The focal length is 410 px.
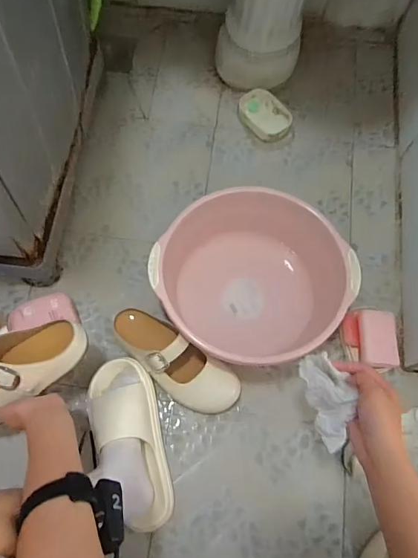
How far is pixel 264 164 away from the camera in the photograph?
0.918 metres

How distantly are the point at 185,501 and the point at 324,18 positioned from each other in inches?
44.39

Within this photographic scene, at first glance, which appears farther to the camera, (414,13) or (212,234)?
(414,13)

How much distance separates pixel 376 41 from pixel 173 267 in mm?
798

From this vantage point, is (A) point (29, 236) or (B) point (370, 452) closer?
(B) point (370, 452)

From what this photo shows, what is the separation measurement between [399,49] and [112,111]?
2.289ft

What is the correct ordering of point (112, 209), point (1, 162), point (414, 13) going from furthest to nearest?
1. point (414, 13)
2. point (112, 209)
3. point (1, 162)

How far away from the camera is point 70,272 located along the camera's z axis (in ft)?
2.597

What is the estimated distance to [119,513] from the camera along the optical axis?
419 mm

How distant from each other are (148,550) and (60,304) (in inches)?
17.13

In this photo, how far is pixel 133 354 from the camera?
2.312 feet

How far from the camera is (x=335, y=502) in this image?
67.5 cm

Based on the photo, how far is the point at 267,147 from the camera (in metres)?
0.940

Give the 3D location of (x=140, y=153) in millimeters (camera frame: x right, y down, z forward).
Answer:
(-153, -267, 909)

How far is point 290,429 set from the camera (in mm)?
716

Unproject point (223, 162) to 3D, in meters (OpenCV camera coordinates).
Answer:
(0.025, -0.248, 0.925)

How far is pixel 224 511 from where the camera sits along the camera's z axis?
25.58 inches

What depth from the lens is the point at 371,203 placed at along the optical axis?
0.909 metres

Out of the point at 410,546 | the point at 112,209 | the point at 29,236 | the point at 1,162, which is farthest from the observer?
the point at 112,209

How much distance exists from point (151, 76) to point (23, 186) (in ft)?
1.776

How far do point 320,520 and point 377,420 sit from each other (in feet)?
1.034

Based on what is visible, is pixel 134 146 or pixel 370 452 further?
pixel 134 146

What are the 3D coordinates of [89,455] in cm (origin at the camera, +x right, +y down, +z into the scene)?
(-19.3, 28.3, 62.8)
